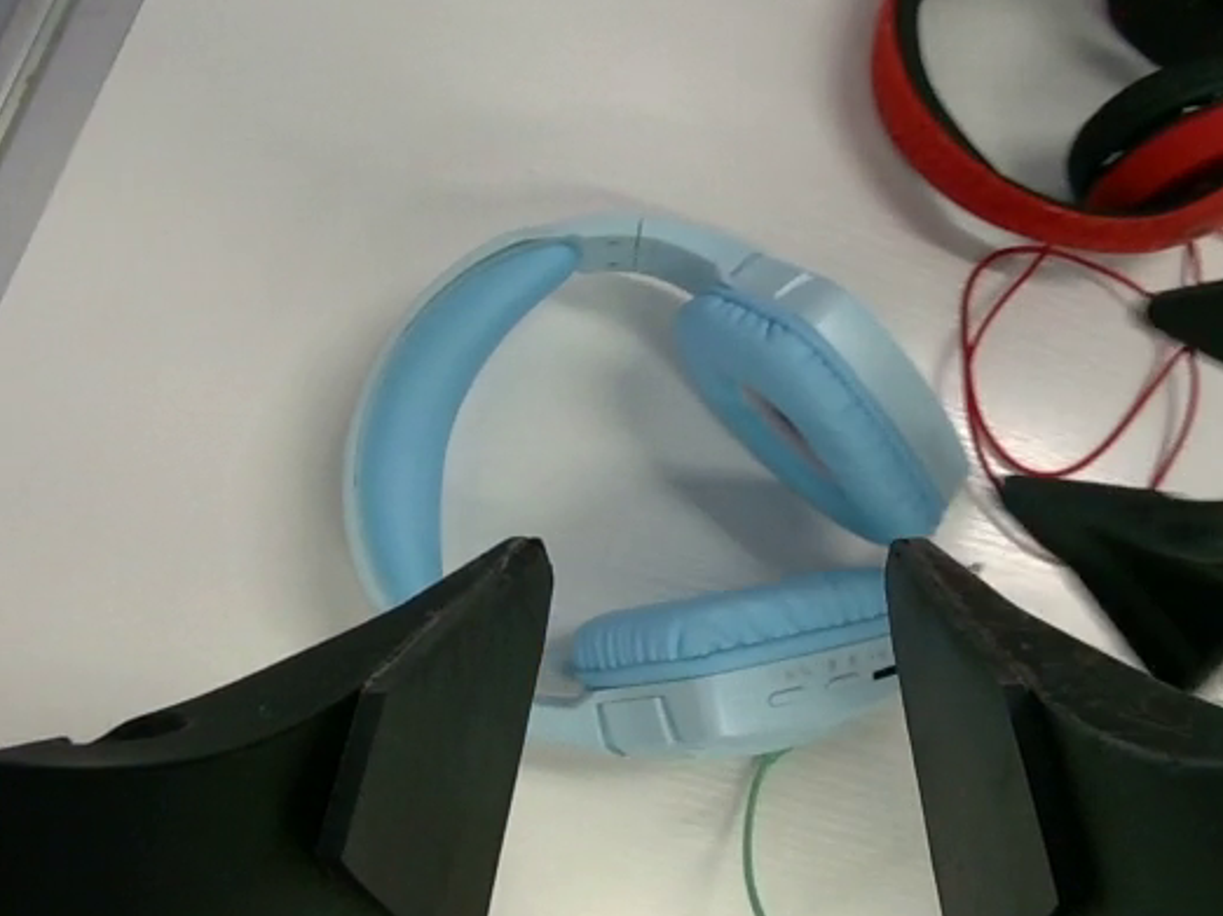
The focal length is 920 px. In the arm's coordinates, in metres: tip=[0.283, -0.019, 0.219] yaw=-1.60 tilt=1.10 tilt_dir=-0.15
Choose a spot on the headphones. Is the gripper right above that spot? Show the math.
Headphones: pixel (1172, 160)
Going straight down, the gripper lands at: (611, 600)
Offset right in the image: about 0.213 m
Offset up in the image: about 0.170 m
Image right, in the arm's axes = (cos(yaw), sin(yaw)) = (cos(-1.60), sin(-1.60)) = (-0.029, -1.000)
Image up, in the arm's axes = (-sin(yaw), cos(yaw)) = (1.000, -0.029)
Move = offset right * image right + offset up * image up = 0.213 * (-0.029, -1.000) + 0.170 * (1.000, -0.029) = (0.164, -0.218) m
New position = tip + move = (0.283, -0.019) + (0.164, -0.218) = (0.447, -0.237) m
Length of the move = sqrt(0.164^2 + (-0.218)^2) = 0.273 m
Lined up (within 0.02 m)? 0.273 >= 0.02, so no
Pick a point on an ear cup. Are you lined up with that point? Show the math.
Ear cup: pixel (713, 633)
Going straight down, the gripper lands at: (611, 600)
Offset right in the image: about 0.022 m
Offset up in the image: about -0.012 m
Image right, in the arm's axes = (cos(yaw), sin(yaw)) = (cos(-1.60), sin(-1.60)) = (-0.029, -1.000)
Image up, in the arm's axes = (-sin(yaw), cos(yaw)) = (1.000, -0.029)
Move = offset right * image right + offset up * image up = 0.022 * (-0.029, -1.000) + (-0.012) * (1.000, -0.029) = (-0.013, -0.022) m
New position = tip + move = (0.283, -0.019) + (-0.013, -0.022) = (0.270, -0.041) m
Length of the move = sqrt((-0.013)^2 + (-0.022)^2) = 0.026 m
Lined up (within 0.02 m)? 0.026 >= 0.02, so no
